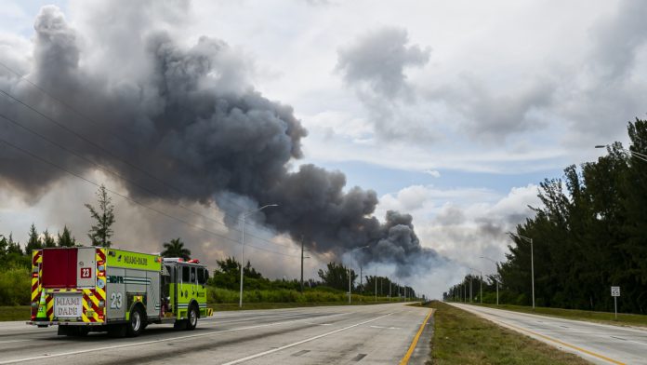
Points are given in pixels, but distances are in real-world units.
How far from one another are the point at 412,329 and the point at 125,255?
1553cm

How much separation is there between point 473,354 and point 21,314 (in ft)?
85.1

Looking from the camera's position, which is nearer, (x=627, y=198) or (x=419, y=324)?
(x=419, y=324)

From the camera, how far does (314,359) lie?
50.0 ft

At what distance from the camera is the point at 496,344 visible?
71.6 ft

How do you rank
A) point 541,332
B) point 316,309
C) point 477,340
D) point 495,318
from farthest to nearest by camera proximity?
point 316,309
point 495,318
point 541,332
point 477,340

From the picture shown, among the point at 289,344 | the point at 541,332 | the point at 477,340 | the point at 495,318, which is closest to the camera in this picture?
the point at 289,344

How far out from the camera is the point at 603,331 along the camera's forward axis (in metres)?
35.5

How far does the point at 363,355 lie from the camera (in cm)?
1697

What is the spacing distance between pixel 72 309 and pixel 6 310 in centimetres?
1709

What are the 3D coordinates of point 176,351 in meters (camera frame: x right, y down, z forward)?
(-3.91, 4.48, 16.39)

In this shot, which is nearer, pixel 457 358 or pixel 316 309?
pixel 457 358

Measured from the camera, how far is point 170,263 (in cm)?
2486

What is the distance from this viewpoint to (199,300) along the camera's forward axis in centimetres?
2725

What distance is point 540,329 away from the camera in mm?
35438

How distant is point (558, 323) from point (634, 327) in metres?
4.95

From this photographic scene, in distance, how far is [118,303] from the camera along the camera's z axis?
20594mm

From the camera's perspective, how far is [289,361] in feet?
48.0

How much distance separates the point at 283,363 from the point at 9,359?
5.94m

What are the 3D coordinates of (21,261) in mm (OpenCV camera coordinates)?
(-27999, 7291, 57281)

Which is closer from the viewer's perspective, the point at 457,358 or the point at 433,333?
the point at 457,358

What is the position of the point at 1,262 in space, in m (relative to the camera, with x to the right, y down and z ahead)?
(-26.67, 6.58, 51.09)

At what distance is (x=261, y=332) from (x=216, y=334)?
2.29 m
